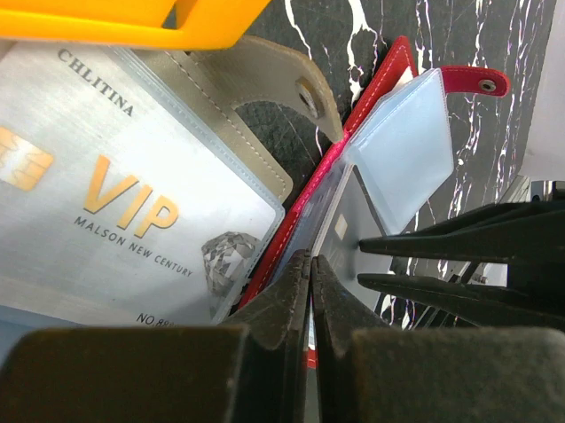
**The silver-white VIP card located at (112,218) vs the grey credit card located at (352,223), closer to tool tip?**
the grey credit card

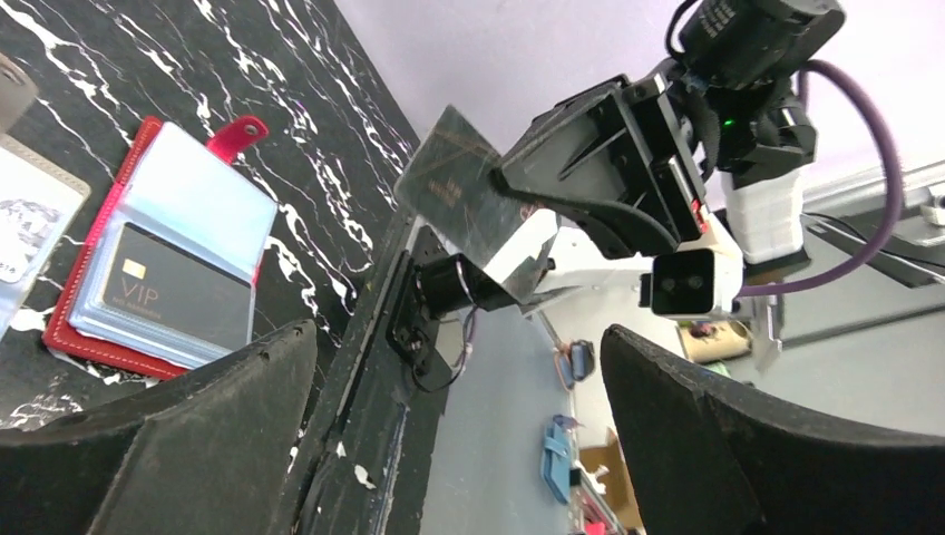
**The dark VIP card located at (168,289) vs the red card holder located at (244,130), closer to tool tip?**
the dark VIP card

